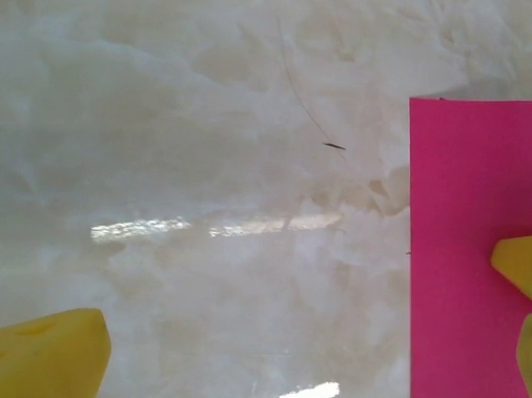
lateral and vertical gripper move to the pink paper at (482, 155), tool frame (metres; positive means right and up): 0.11, -0.03
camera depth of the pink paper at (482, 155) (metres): 0.27
